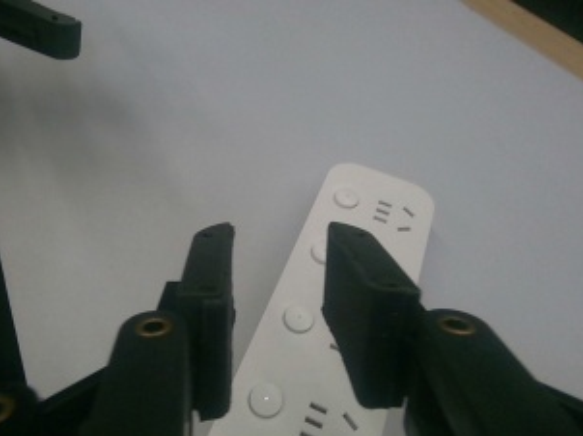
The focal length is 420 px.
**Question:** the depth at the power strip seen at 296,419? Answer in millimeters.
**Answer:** 180 mm.

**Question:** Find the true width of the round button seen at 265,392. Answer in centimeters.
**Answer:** 1.4 cm.

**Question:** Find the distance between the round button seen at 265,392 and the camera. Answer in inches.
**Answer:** 7.3 in.

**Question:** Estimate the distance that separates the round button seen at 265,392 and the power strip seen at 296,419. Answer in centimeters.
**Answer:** 1.7 cm.

